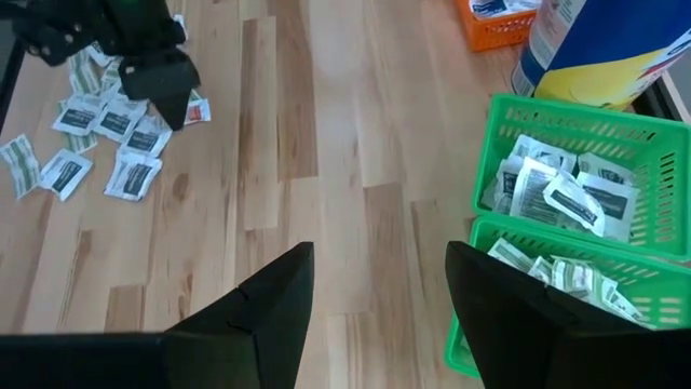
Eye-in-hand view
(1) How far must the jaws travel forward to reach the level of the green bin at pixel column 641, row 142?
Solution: 197 mm.
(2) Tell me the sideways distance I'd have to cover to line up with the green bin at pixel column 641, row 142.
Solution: 237 mm right.
